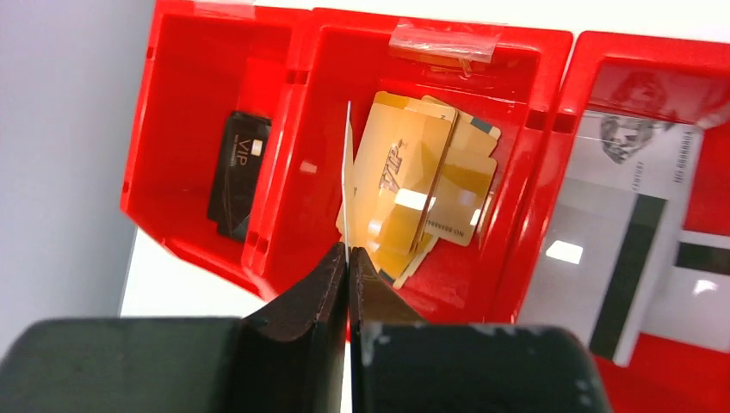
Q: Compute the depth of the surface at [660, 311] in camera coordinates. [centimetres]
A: about 18.1 centimetres
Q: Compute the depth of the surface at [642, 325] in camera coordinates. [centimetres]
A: about 18.4 centimetres
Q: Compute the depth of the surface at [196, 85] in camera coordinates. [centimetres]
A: about 26.1 centimetres
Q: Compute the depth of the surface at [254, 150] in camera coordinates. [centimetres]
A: about 28.0 centimetres
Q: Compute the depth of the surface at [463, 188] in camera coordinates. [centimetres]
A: about 21.9 centimetres
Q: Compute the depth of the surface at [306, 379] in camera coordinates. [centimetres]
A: about 5.5 centimetres
